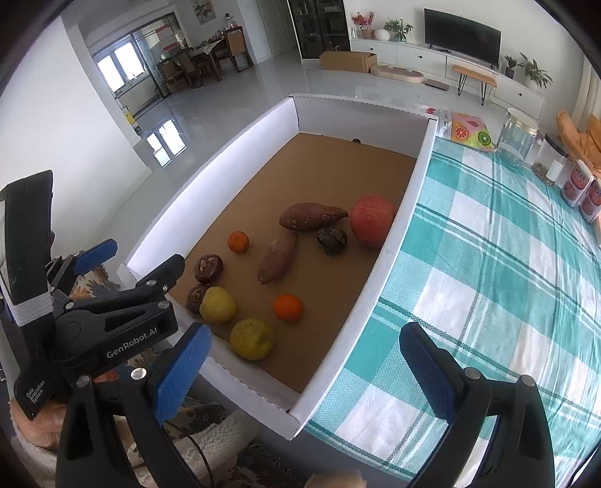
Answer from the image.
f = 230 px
Is the width of the small orange at (286, 305) under 2cm? (Y/N) Answer: N
I need the small orange at (286, 305) at the box at (184, 222). Do I move it left or right in the picture? Answer: left
Answer up or down. In the frame, which way is the small orange at (286, 305) from the box at (184, 222)? Answer: down
